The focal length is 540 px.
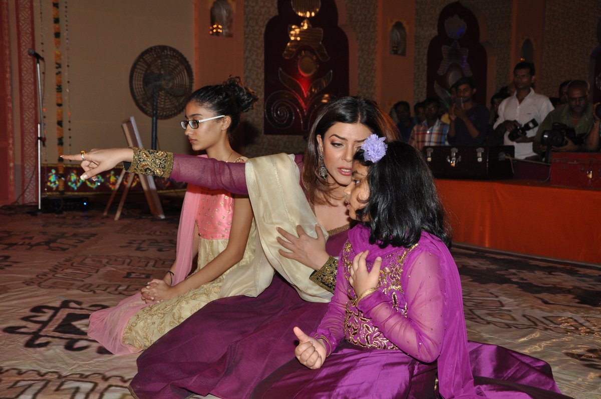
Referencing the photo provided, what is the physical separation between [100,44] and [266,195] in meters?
6.67

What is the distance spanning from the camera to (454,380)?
157 centimetres

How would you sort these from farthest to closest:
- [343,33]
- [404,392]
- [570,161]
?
[343,33] → [570,161] → [404,392]

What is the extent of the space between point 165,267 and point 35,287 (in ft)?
3.15

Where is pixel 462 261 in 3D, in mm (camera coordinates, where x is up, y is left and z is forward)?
(-527, -1372, 4586)

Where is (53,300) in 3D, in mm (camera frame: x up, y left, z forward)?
(-620, 1522, 3326)

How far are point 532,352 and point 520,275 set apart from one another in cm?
163

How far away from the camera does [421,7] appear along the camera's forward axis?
10656 millimetres

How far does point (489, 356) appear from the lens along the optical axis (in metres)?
1.86

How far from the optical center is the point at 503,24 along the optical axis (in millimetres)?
11500

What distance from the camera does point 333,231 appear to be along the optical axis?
7.89 feet

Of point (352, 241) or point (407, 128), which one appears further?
point (407, 128)

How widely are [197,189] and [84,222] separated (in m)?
4.11

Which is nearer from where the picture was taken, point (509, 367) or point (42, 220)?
point (509, 367)

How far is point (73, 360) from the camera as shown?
2430 millimetres

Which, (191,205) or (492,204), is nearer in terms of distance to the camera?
(191,205)

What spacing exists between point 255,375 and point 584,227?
10.9ft

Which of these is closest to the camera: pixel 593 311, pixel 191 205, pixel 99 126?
pixel 191 205

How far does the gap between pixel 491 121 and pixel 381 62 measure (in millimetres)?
2712

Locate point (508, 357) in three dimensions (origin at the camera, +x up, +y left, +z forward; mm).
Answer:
(-540, -708, 1842)

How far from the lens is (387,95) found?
10.2m

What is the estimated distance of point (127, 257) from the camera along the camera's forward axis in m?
4.57

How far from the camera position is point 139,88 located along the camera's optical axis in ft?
27.1
